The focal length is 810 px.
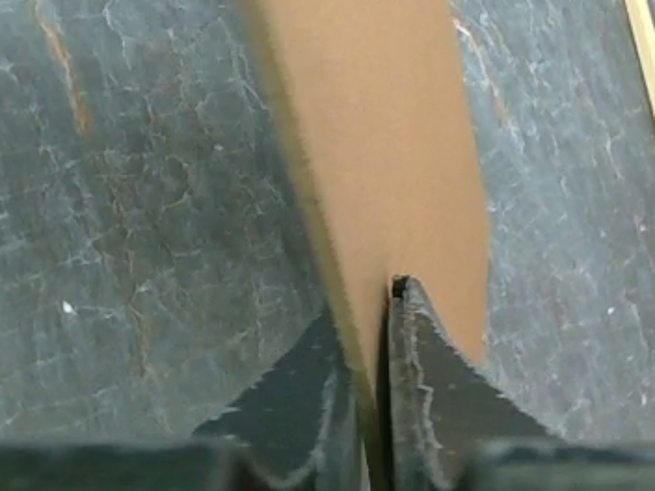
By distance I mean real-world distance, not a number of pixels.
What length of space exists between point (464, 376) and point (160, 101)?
316mm

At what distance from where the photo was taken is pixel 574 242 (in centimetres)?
50.9

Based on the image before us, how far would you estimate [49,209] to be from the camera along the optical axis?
1.128 ft

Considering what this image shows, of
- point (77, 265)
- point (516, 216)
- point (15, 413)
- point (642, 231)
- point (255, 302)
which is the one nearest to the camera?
point (15, 413)

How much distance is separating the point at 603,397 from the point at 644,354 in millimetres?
54

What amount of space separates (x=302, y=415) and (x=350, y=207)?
39 millimetres

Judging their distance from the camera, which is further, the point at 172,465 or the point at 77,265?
the point at 77,265

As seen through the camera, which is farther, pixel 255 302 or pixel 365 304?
pixel 255 302

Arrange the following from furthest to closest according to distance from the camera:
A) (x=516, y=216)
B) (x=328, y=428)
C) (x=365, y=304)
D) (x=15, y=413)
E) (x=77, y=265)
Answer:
(x=516, y=216) → (x=77, y=265) → (x=15, y=413) → (x=365, y=304) → (x=328, y=428)

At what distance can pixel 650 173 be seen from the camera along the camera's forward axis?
57.5cm

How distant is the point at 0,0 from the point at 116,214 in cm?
10.7

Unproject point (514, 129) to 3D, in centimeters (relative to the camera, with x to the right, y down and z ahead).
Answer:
(12.2, -7.6, 51.1)

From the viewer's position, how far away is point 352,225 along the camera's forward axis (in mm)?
113

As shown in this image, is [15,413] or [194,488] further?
[15,413]

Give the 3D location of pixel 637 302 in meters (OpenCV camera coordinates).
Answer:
(0.207, 0.038, 0.524)

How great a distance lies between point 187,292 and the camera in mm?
364

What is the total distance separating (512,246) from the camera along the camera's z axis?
47.8cm

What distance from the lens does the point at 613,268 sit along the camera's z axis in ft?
1.714

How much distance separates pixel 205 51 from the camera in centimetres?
40.6

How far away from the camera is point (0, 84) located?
1.141 feet

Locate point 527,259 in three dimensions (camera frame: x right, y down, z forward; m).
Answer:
(0.122, 0.008, 0.483)

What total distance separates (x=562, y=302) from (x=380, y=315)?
0.390m

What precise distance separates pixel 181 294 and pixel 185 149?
0.070 metres
